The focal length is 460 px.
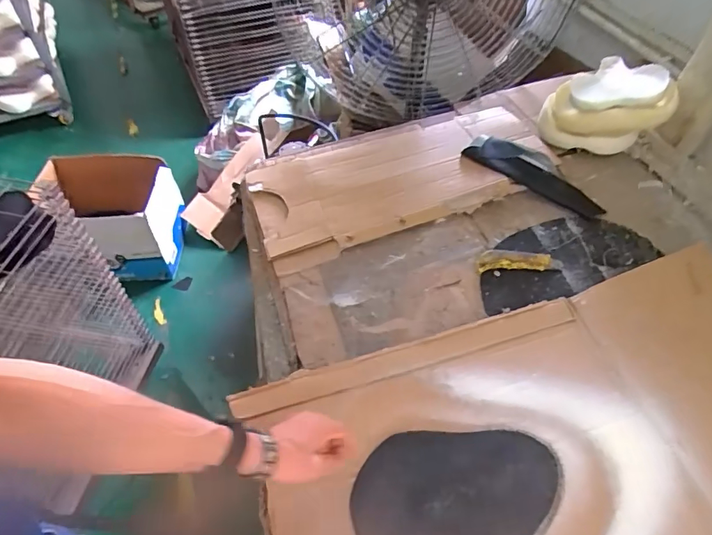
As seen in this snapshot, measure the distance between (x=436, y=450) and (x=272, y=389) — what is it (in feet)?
0.83

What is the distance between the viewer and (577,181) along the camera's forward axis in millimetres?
945

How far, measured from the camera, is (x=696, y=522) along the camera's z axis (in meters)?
0.56

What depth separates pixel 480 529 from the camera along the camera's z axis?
570mm

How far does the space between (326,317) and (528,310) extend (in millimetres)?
333

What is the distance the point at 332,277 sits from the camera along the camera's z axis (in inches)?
32.15

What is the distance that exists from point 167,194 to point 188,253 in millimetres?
256

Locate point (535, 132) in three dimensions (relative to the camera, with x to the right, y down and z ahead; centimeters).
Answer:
(39.5, -29.7, 101.3)

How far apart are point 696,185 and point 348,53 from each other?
2.591 ft

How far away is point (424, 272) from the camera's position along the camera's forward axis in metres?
0.81

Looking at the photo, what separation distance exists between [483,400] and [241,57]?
6.959 feet

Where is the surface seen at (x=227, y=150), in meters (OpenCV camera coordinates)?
(-0.560, -0.507, 2.004)

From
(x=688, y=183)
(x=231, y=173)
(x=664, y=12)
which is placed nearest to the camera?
(x=688, y=183)

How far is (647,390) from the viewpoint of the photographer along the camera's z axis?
669 mm

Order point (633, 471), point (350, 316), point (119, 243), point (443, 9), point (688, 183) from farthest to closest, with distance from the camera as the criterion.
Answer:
1. point (119, 243)
2. point (443, 9)
3. point (688, 183)
4. point (350, 316)
5. point (633, 471)

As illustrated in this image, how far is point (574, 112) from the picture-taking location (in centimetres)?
92.1

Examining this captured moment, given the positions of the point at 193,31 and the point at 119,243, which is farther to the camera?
the point at 193,31

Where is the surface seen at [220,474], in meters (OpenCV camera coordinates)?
(-0.383, 0.583, 1.300)

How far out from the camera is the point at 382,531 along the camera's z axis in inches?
22.85

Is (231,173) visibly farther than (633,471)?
Yes

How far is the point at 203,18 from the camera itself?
2113 mm

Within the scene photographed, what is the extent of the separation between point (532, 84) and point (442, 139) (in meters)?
0.35
